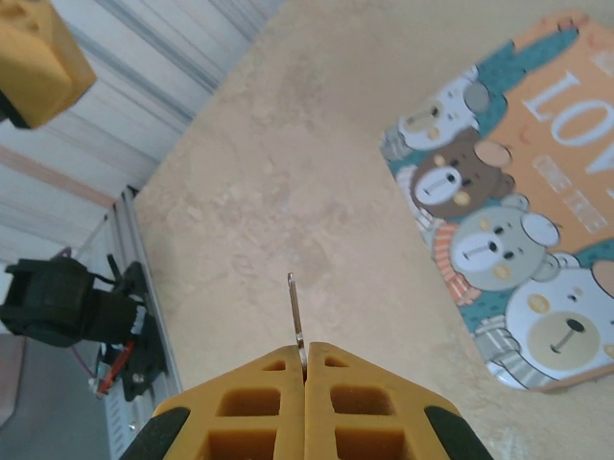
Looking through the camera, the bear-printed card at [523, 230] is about 17.9cm away.
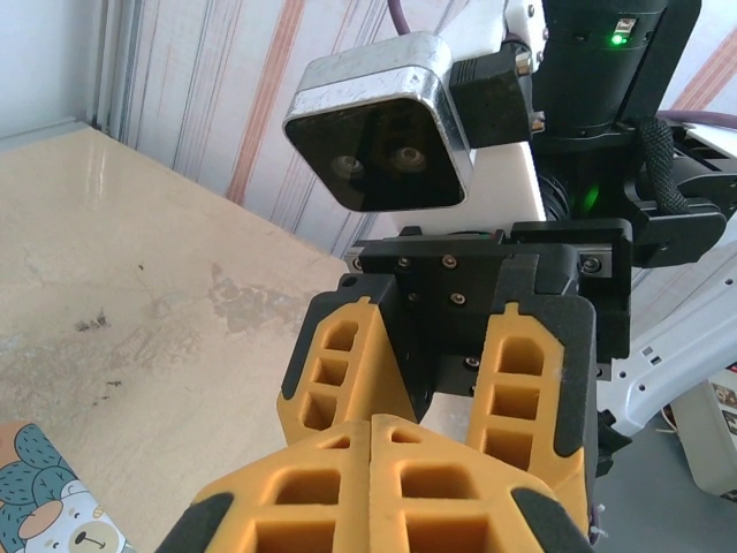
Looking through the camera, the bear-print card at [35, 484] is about 25.6cm away.
